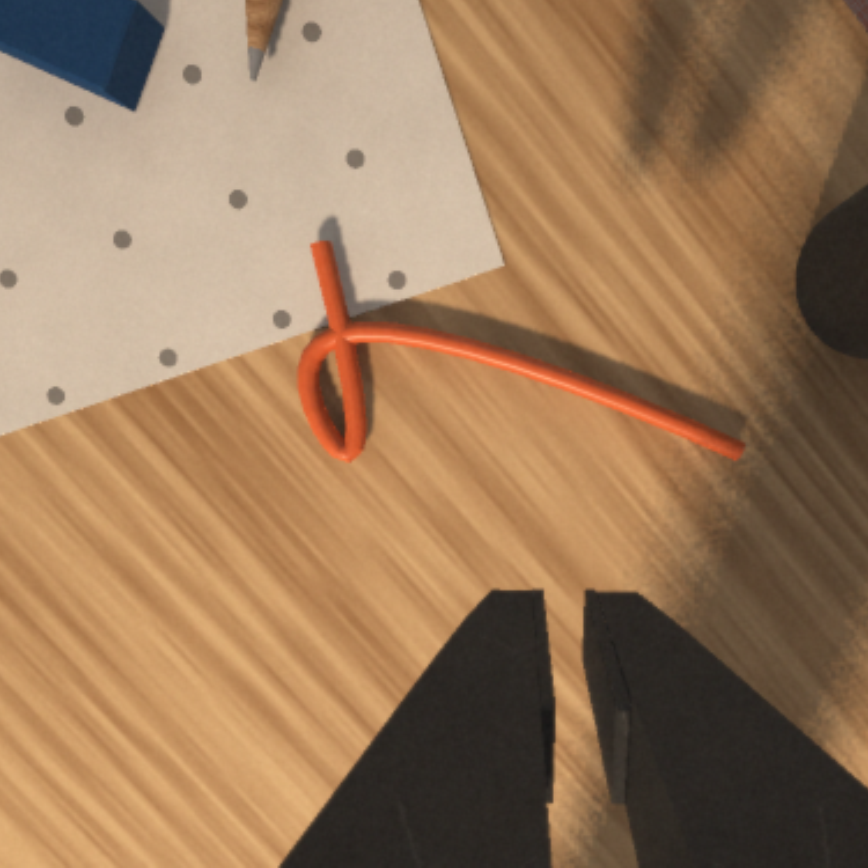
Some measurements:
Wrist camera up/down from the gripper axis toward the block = up
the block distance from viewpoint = 6 inches
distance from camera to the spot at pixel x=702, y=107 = 7 inches
